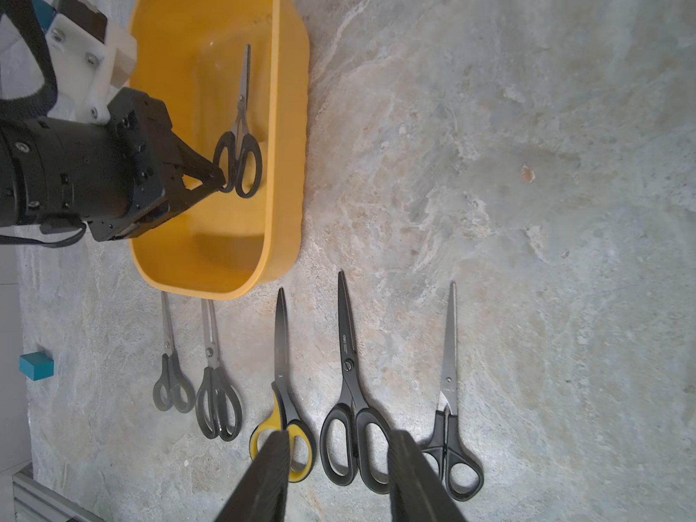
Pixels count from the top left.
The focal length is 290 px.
Figure out whether the teal block at x=37, y=365 or the point at x=680, y=493 is nearer the camera.
Answer:
the point at x=680, y=493
Which of these two is further from the camera: the point at x=237, y=419, the mustard-yellow storage box at x=289, y=136?
Answer:
the point at x=237, y=419
What's the distance from my viewpoint to the point at x=507, y=81 in centimetres?
Answer:
20.9 cm
Depth to the point at x=385, y=381, please. Report lengths in centimetres.
Answer:
24.5 cm
